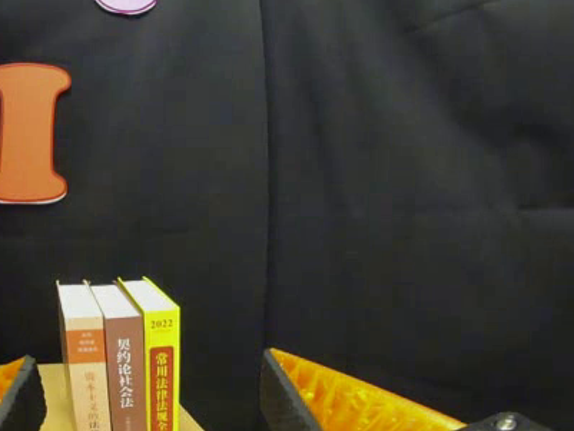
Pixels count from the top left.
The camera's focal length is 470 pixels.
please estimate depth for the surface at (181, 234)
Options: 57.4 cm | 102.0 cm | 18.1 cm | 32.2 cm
102.0 cm
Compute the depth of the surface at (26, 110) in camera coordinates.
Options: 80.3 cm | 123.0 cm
80.3 cm
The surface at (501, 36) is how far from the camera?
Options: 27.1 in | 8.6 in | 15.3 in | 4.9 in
27.1 in
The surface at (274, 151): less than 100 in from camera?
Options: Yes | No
Yes
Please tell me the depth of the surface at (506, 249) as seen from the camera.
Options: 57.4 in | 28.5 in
28.5 in
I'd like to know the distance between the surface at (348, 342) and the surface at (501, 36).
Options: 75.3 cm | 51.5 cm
75.3 cm
